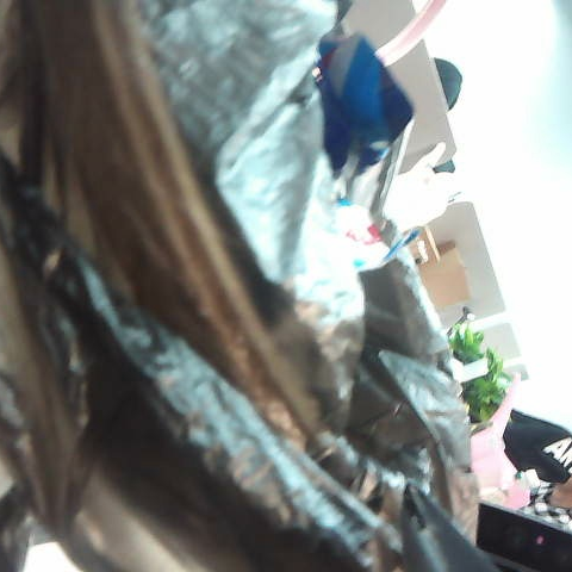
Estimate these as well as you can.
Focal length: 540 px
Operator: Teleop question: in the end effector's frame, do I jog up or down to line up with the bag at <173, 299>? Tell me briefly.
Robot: Shift up.
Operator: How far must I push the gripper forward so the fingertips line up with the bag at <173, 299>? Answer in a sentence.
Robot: To be level with the bag at <173, 299>, the gripper must still advance 2.1 cm.
